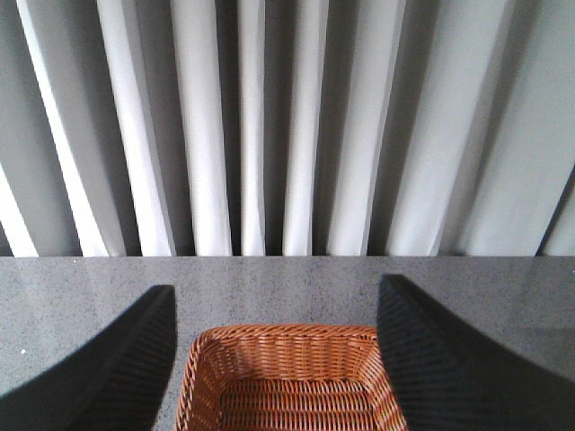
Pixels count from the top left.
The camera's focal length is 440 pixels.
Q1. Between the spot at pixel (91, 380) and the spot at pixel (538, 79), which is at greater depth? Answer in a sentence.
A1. Between the spot at pixel (91, 380) and the spot at pixel (538, 79), the object deeper in the scene is the spot at pixel (538, 79).

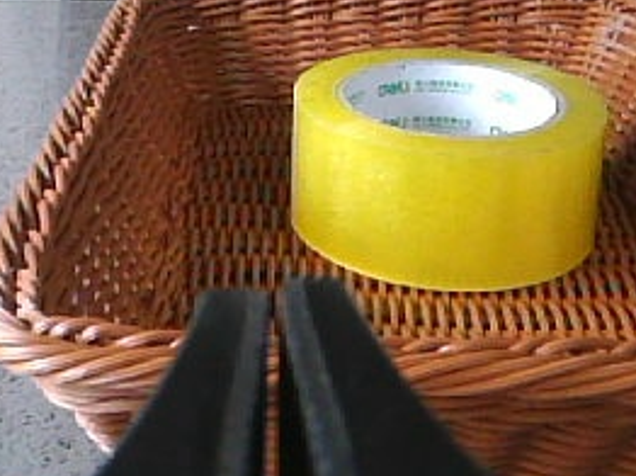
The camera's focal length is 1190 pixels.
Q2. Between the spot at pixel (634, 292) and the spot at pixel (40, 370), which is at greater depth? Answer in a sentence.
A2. Between the spot at pixel (634, 292) and the spot at pixel (40, 370), the object deeper in the scene is the spot at pixel (634, 292).

